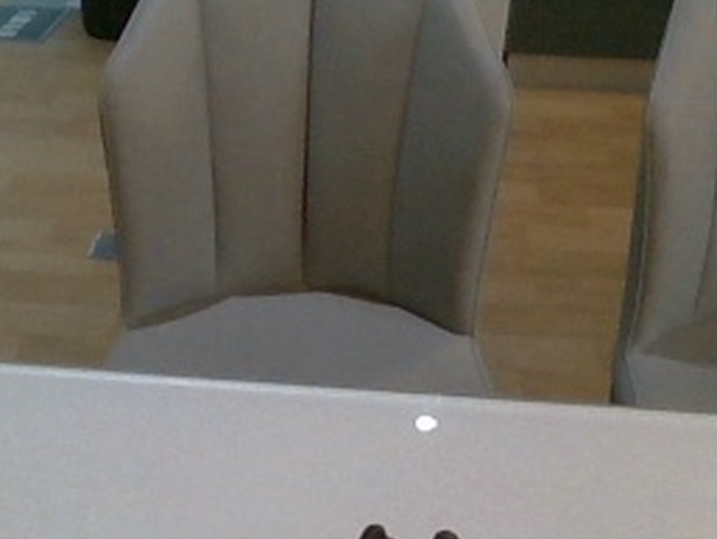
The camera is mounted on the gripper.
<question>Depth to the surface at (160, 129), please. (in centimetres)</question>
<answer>It's roughly 132.2 centimetres from the lens.</answer>
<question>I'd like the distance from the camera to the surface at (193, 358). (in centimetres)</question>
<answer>Its depth is about 134.5 centimetres.</answer>
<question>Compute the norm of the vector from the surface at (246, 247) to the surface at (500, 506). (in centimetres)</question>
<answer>83.9 centimetres</answer>
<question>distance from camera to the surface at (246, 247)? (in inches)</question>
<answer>I'd estimate 57.5 inches.</answer>
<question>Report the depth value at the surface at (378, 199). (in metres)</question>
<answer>Its depth is about 1.421 metres.</answer>
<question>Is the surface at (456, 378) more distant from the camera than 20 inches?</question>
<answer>Yes.</answer>
